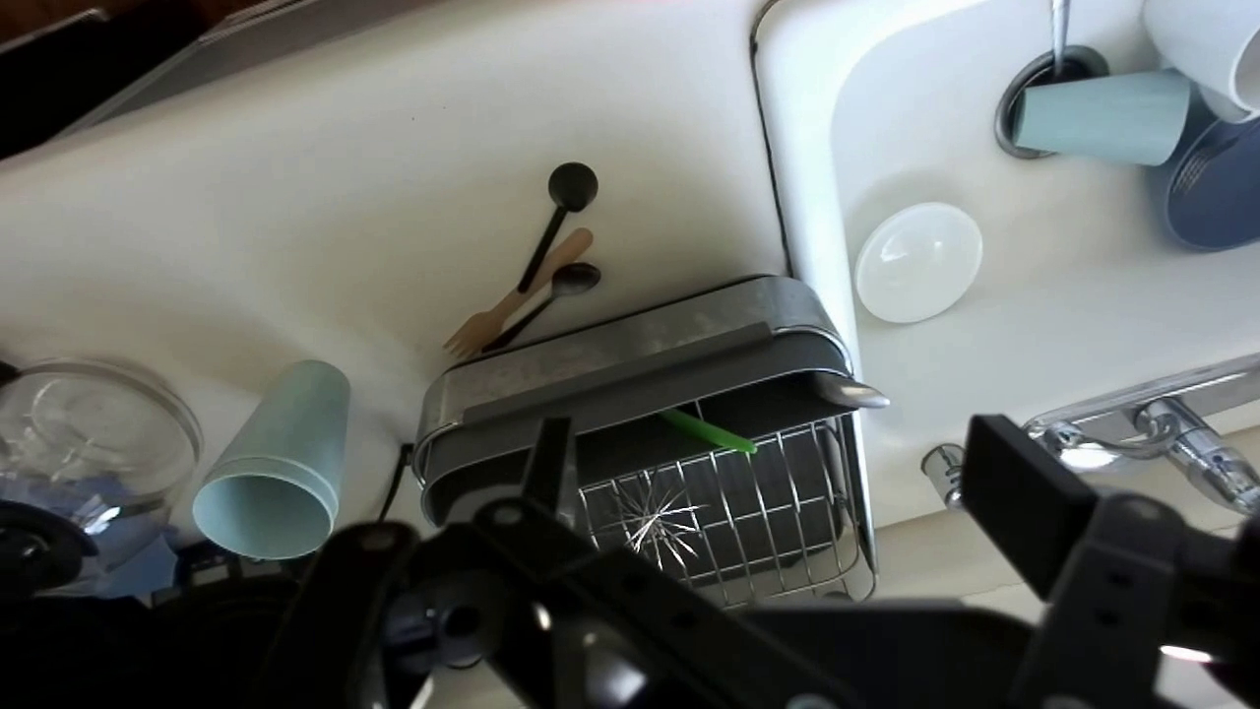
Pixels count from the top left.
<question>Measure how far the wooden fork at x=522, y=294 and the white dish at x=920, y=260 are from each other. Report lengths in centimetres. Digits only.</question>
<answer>44.8</answer>
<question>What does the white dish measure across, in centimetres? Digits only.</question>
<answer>13.9</answer>
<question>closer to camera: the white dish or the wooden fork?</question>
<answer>wooden fork</answer>
